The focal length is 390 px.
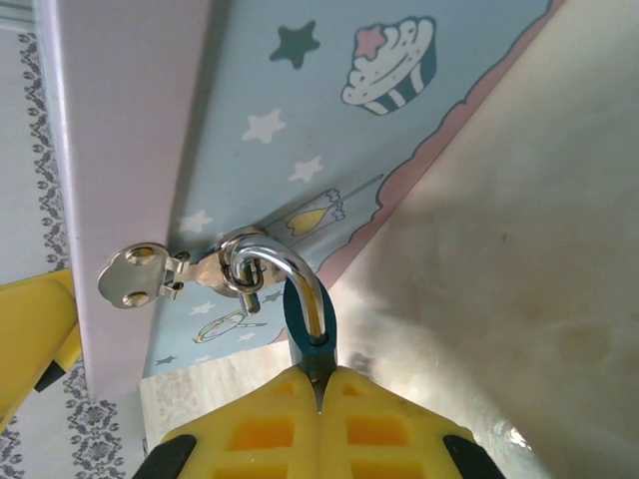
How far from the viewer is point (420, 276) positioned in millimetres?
100

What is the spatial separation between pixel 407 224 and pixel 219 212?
0.161ft

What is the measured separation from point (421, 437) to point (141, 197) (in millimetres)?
61

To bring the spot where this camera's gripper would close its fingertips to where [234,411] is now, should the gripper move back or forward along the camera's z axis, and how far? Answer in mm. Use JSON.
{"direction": "back", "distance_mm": 22}

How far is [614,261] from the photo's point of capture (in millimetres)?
64

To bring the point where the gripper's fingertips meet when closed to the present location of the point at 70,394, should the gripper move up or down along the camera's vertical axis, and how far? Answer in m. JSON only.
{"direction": "down", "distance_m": 0.208}

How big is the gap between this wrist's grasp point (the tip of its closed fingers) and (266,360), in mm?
101

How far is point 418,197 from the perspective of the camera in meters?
0.10

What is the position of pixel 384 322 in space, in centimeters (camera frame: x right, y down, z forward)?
(1.9, 2.3, 11.4)

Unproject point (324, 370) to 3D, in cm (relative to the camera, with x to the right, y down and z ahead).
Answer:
(0.1, 2.8, 8.7)

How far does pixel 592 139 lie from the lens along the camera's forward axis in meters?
0.07

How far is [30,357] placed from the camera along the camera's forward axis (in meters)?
0.11

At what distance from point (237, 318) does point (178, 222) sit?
57mm

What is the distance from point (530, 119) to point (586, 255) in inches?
1.06

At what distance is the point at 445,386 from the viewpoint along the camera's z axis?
0.10 metres

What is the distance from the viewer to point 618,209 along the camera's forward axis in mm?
63

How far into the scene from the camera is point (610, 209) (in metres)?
0.06

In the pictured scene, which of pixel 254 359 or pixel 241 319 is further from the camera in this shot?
pixel 254 359

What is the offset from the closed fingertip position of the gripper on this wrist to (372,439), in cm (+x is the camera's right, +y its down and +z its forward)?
(0.9, 0.1, -2.1)

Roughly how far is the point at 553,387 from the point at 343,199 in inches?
2.24

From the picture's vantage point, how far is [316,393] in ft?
0.27

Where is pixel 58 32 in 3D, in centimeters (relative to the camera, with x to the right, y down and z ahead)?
(-2.9, -2.3, 4.3)

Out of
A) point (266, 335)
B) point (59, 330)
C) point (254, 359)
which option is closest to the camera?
point (59, 330)

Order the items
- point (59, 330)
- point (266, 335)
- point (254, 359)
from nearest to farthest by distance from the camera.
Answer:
point (59, 330) < point (266, 335) < point (254, 359)

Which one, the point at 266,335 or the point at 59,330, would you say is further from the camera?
the point at 266,335

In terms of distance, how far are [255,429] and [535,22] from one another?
3.44 inches
